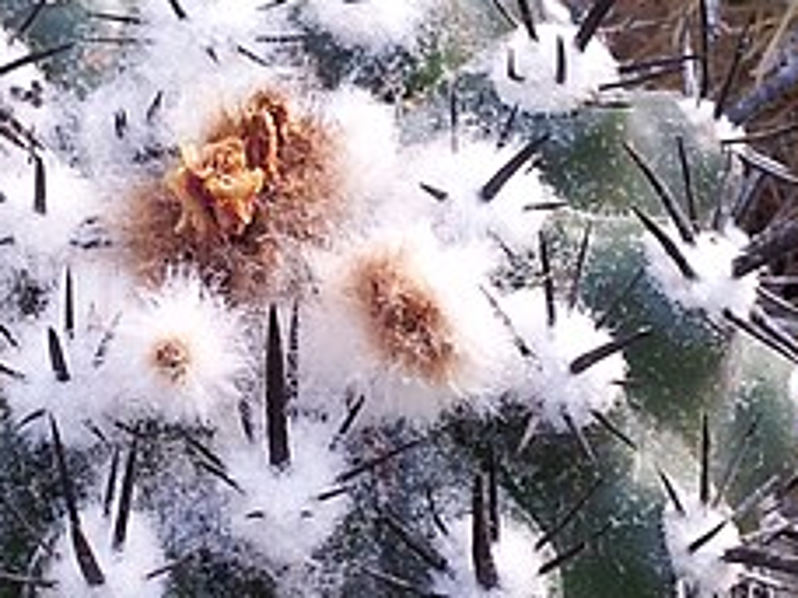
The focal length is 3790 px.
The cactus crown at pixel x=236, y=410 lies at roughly 11 inches from the camera.
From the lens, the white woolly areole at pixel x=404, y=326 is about 11 inches away.
